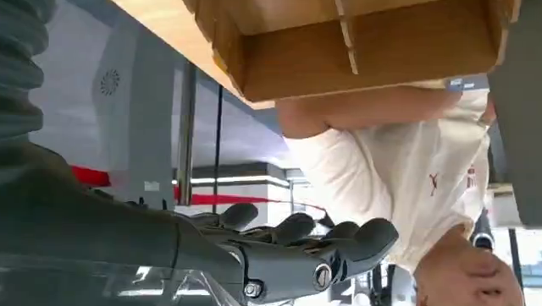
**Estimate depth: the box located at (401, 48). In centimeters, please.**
I'd say 26.6 cm.

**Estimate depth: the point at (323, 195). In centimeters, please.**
I'd say 65.1 cm.

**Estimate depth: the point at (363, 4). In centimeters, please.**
I'd say 27.5 cm.

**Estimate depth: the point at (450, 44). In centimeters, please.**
I'd say 25.4 cm.

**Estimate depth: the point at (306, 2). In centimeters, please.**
I'd say 28.1 cm.

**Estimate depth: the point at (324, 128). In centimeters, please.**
I'd say 58.5 cm.

